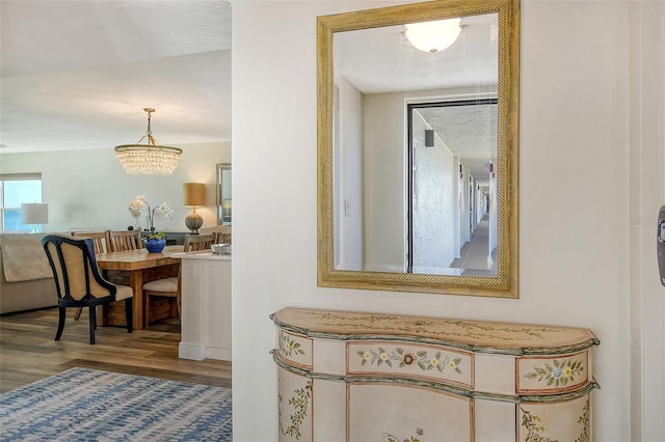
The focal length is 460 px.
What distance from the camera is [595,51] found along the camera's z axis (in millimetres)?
1587

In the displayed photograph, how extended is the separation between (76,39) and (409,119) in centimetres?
200

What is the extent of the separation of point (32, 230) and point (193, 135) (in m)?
4.29

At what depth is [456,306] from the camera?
175 centimetres

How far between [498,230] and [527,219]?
109 millimetres

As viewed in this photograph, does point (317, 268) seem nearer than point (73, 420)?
Yes

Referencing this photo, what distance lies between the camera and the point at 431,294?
70.3 inches

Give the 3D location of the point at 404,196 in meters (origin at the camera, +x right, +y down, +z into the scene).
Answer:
(0.30, -0.10, 1.90)

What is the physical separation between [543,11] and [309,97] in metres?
0.93

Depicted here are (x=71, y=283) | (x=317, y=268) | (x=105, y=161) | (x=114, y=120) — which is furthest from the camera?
(x=105, y=161)

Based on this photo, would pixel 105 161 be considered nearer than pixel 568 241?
No

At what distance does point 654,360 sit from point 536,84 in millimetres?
994

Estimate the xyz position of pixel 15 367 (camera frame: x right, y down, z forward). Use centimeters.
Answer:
(-236, 109, 339)

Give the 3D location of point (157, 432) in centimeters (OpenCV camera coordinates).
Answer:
(-92, 111, 240)

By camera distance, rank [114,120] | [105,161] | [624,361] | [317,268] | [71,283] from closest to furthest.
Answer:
[624,361]
[317,268]
[71,283]
[114,120]
[105,161]

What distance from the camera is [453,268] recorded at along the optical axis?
1774mm

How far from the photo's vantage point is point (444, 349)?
1.48m

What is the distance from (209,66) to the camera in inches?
145

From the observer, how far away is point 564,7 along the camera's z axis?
1.61m

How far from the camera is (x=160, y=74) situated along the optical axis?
12.7 feet

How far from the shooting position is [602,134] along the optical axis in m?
1.59

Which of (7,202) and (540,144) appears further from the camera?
(7,202)

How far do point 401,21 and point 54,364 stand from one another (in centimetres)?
347
